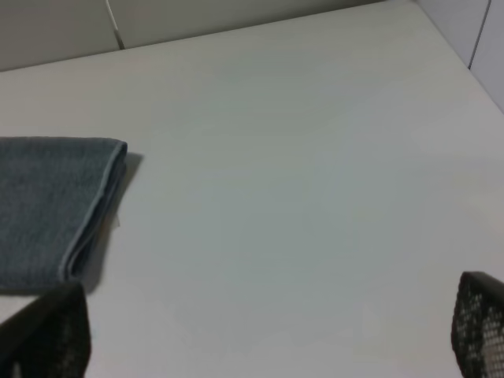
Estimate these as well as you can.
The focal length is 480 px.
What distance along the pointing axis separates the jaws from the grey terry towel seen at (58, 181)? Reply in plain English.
That'd be 36.2 cm.
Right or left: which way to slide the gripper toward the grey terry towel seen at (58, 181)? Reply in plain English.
That's left.
